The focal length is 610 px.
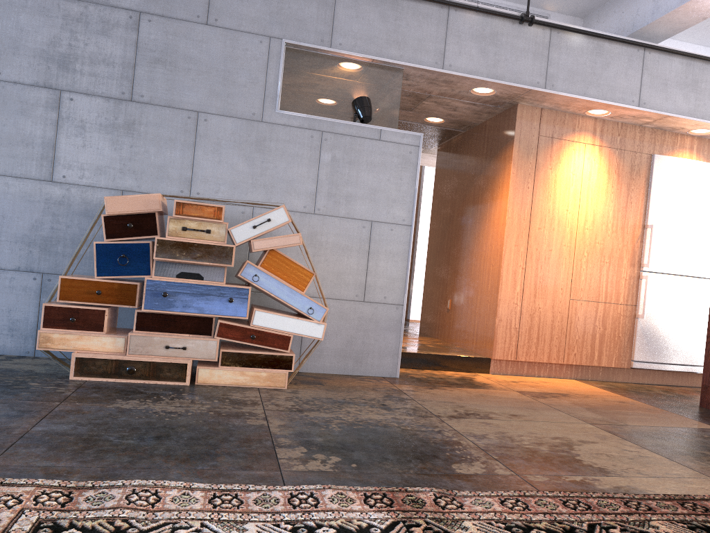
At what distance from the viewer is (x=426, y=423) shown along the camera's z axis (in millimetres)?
3730

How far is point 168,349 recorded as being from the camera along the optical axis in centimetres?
417

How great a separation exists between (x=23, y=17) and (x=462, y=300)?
16.0 ft

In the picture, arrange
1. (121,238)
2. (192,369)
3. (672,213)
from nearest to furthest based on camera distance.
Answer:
(121,238)
(192,369)
(672,213)

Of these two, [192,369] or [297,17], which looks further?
[297,17]

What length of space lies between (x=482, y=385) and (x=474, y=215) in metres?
2.24

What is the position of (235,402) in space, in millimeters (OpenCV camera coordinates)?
(-896, 756, 3779)

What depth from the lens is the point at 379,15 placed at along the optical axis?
5.24 metres

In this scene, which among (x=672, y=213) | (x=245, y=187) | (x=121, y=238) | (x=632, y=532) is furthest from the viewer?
(x=672, y=213)

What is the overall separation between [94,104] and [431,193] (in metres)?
6.47

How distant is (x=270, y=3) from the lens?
16.4 feet

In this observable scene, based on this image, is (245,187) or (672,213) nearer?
(245,187)

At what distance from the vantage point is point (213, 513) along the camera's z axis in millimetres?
2048

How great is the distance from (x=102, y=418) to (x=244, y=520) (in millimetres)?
1463

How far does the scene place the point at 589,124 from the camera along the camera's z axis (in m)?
6.32

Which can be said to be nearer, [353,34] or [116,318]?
[116,318]

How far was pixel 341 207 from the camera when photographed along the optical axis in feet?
17.1

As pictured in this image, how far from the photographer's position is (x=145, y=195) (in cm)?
415

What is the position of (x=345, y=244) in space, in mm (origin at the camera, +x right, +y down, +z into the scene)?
(-302, -300, 5225)

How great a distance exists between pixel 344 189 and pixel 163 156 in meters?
1.46

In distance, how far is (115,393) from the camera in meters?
3.70

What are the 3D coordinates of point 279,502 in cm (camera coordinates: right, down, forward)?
(-36, 79, 218)

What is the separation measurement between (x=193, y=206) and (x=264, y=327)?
37.9 inches
